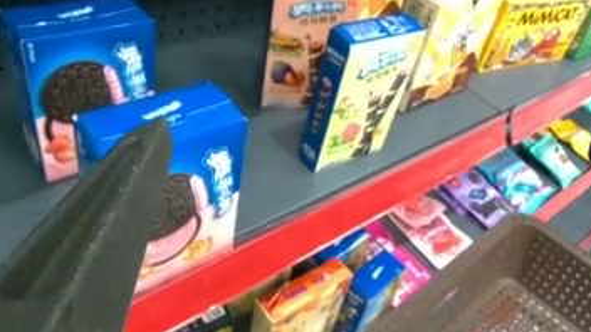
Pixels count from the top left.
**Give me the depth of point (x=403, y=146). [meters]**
0.602 m

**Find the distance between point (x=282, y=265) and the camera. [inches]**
20.3 in

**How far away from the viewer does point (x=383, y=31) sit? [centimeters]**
46.9 cm

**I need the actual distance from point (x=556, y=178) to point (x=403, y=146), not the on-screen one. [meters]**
0.861 m

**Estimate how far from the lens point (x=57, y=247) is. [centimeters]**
8.5 cm

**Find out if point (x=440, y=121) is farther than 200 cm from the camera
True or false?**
false

